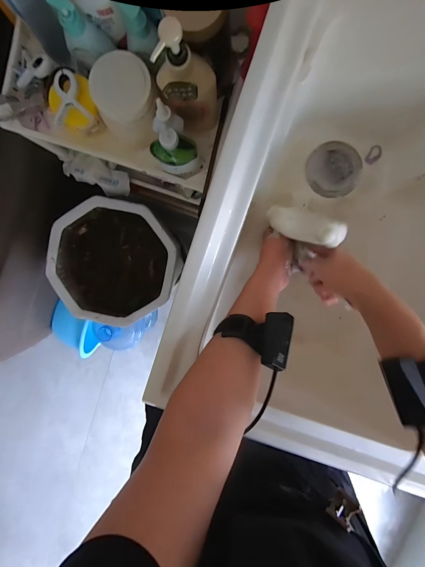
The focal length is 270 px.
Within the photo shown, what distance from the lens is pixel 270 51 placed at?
318mm

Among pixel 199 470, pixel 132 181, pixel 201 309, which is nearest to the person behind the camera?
pixel 199 470

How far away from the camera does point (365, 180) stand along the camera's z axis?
55.3cm

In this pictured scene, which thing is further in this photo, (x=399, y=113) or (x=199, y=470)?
(x=399, y=113)

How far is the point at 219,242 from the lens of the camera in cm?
35.3

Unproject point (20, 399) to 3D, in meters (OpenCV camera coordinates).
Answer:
(-0.962, 0.582, 1.360)

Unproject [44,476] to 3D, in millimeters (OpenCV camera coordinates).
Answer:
(-862, 991, 1391)

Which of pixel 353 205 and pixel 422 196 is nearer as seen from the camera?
pixel 422 196

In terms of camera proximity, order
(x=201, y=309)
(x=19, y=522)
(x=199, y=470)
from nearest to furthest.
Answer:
1. (x=199, y=470)
2. (x=201, y=309)
3. (x=19, y=522)

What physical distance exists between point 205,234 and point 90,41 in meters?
0.39

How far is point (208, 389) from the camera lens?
0.31 m

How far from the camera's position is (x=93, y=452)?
1359mm

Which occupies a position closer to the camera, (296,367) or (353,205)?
(353,205)

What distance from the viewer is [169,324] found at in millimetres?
356

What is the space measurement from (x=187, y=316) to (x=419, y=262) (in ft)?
1.37

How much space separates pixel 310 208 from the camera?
22.50 inches

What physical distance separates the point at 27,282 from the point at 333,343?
82.1cm

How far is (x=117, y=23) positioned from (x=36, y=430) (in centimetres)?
168.4

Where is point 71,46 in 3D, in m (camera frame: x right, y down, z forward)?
(-0.236, -0.395, 0.451)

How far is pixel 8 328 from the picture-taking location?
2.553 ft

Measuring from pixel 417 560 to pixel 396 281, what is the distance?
1556 millimetres

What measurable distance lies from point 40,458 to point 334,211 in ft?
5.76

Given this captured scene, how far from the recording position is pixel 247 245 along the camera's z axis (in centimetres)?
55.2
